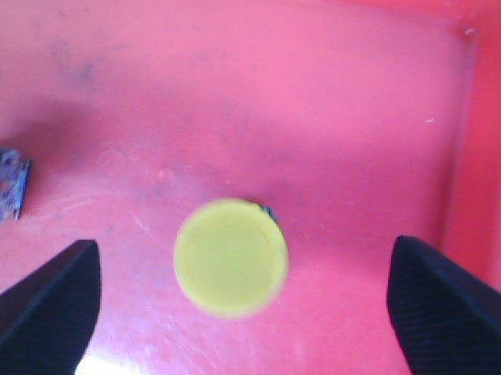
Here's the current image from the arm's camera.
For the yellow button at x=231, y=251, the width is 0.038 meters.
